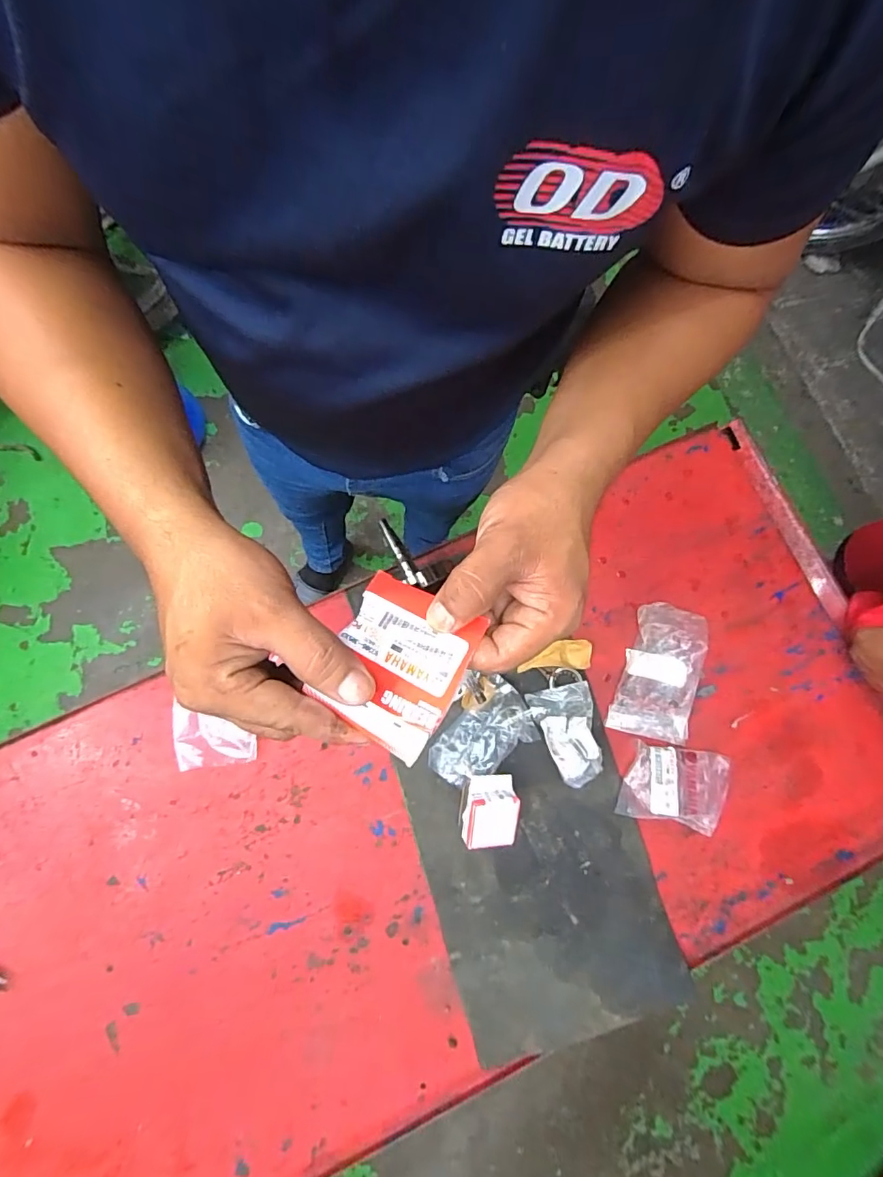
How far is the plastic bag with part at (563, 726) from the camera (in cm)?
63.9
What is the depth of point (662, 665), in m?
0.632
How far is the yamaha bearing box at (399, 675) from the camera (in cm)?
27.6
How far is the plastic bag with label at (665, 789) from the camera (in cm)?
63.2
